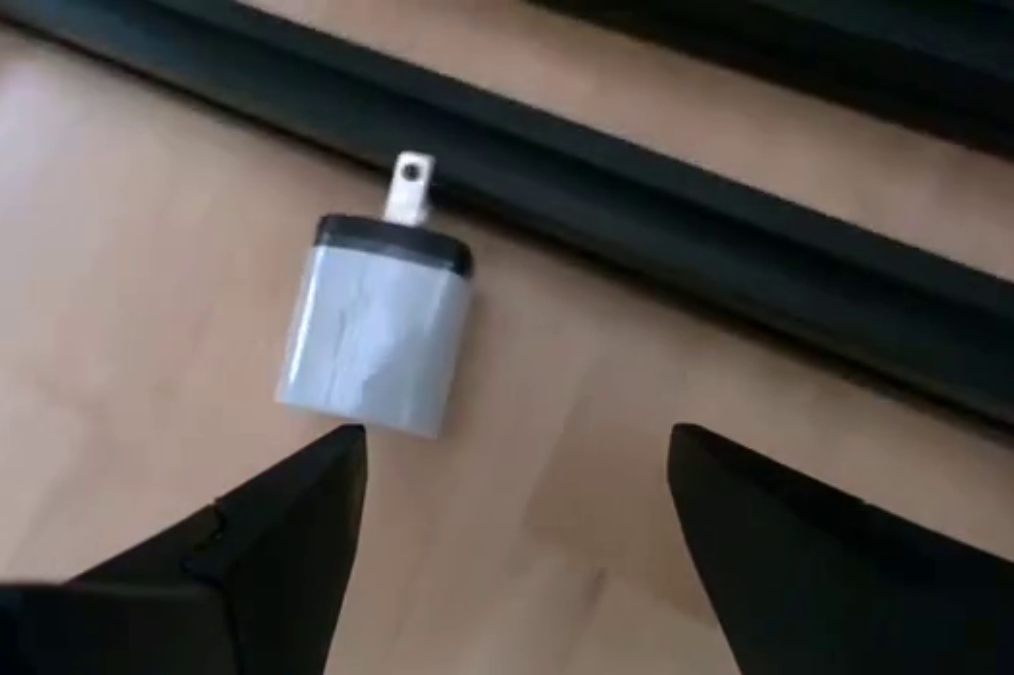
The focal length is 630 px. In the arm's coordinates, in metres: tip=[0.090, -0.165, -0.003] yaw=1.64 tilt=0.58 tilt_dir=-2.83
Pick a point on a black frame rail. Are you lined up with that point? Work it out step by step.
Black frame rail: at (722, 213)
Going straight down, the gripper lands at: (533, 452)
Error right in the picture ≈ 0.036 m
Error up in the picture ≈ 0.044 m
Picture right, in the arm's axes = (cos(yaw), sin(yaw)) = (cos(1.64), sin(1.64)) = (-0.069, 0.998)
Picture up, in the arm's axes = (-sin(yaw), cos(yaw)) = (-0.998, -0.069)
Move = error right × picture right + error up × picture up = 0.036 × (-0.069, 0.998) + 0.044 × (-0.998, -0.069) = (-0.046, 0.033) m
Target = tip + move = (0.090, -0.165) + (-0.046, 0.033) = (0.044, -0.132) m
Length of the move = √((-0.046)² + 0.033²) = 0.057 m
Lined up (within 0.02 m)? 0.057 ≥ 0.02, so no
